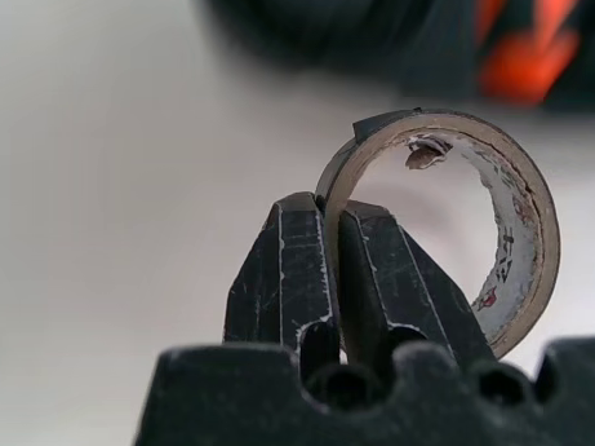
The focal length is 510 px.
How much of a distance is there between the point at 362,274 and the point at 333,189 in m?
0.027

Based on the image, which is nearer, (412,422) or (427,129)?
(412,422)

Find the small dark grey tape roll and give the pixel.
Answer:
(457, 224)

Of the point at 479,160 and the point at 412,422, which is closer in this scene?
the point at 412,422

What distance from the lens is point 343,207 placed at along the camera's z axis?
0.326ft

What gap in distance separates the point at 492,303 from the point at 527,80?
0.201ft

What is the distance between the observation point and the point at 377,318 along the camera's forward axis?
0.067 metres

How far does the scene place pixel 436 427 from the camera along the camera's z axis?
0.177ft

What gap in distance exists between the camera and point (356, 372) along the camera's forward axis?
2.52 inches

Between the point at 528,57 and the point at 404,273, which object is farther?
the point at 528,57

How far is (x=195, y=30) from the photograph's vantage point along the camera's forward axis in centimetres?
13.5

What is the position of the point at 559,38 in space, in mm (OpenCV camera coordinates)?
(72, -50, 136)

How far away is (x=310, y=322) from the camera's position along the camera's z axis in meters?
0.064

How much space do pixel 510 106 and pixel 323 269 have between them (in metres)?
0.112

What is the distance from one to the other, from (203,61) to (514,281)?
0.095 metres

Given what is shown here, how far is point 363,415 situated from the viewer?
0.181 feet

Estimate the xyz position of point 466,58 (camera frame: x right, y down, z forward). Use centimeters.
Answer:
(4.3, -4.2, 12.8)

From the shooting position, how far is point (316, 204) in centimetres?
10.2
